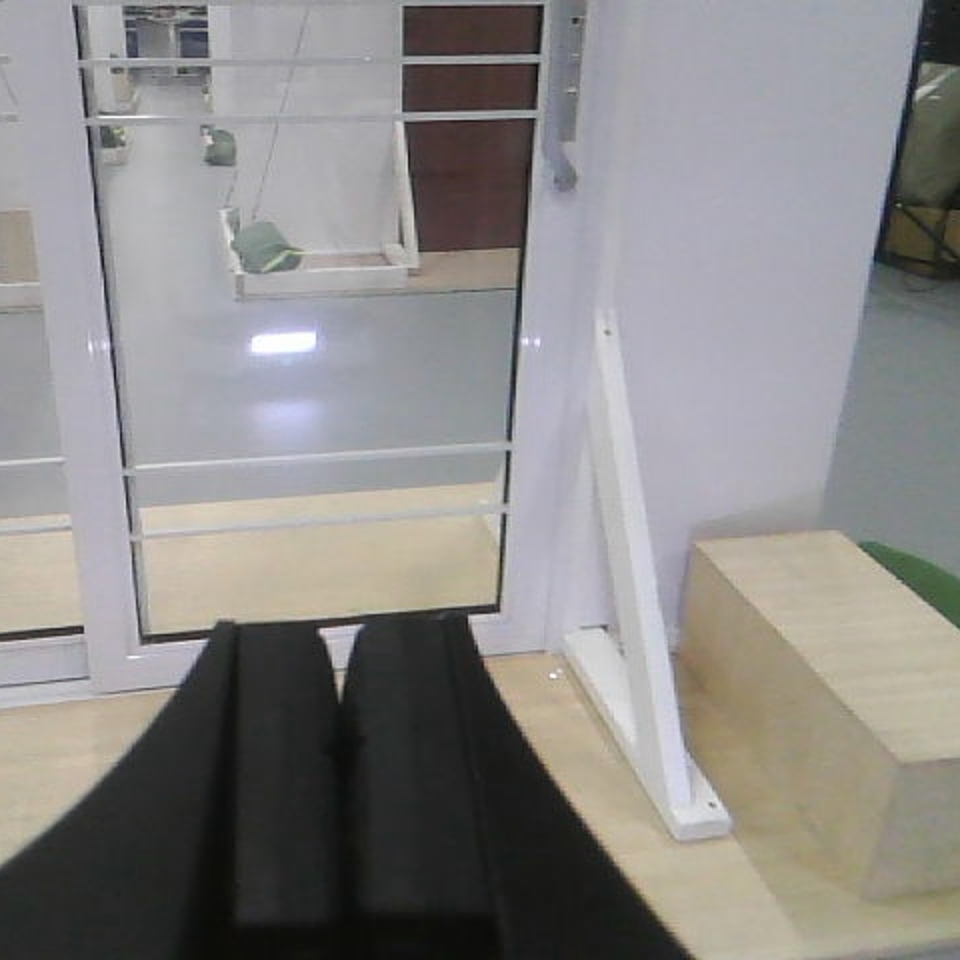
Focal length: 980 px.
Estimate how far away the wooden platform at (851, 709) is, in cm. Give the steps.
Physical size ~ 29.7 cm
Edges: (767, 771), (958, 632)
Apparent size = sqrt((958 - 767)**2 + (771 - 632)**2) = 236 px
Depth = focal length * physical size / apparent size = 980 * 29.7 / 236 = 123.3 cm
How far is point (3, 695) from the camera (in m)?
1.457
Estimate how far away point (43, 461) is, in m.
1.337
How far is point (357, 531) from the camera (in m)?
1.449
